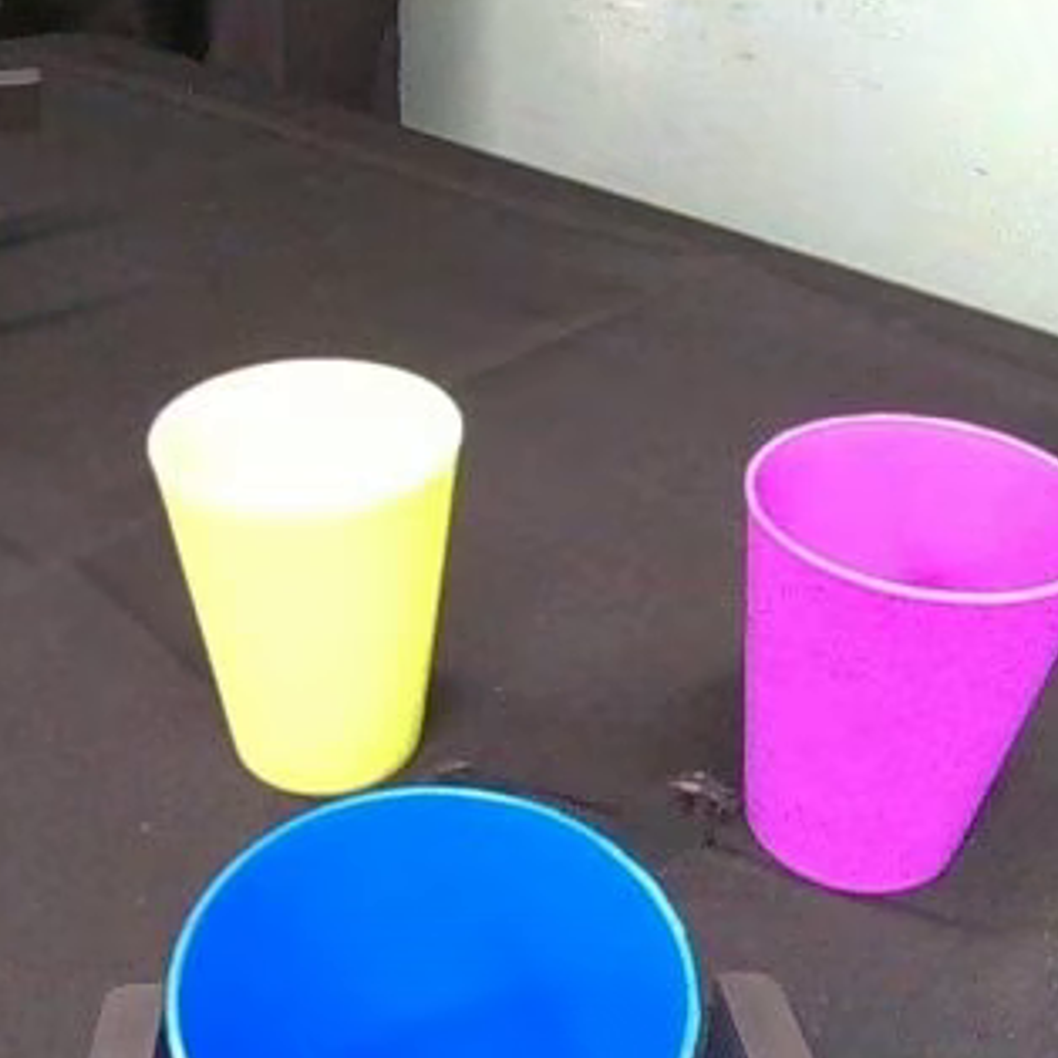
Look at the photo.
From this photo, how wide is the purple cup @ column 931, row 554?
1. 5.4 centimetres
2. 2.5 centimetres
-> 1.
